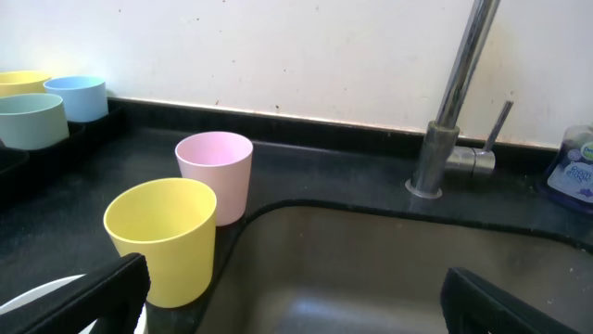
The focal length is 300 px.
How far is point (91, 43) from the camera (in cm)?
46.6
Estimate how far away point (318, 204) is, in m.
0.370
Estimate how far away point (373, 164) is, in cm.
45.8
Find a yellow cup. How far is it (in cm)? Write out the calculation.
Location: (159, 219)
Edge pixels: (144, 183), (203, 290)
Apparent size = √((203 − 144)² + (290 − 183)²) = 122 px
Real size ≈ 9.8 cm
Distance = focal length × real size / apparent size = 300 × 9.8 / 122 = 24.1 cm
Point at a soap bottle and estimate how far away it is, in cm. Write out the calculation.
Location: (567, 181)
Edge pixels: (565, 132), (565, 204)
Apparent size = 204 − 132 = 72 px
Real size ≈ 10.3 cm
Distance = focal length × real size / apparent size = 300 × 10.3 / 72 = 42.9 cm
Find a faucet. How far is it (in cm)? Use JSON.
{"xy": [443, 156], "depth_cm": 37.0}
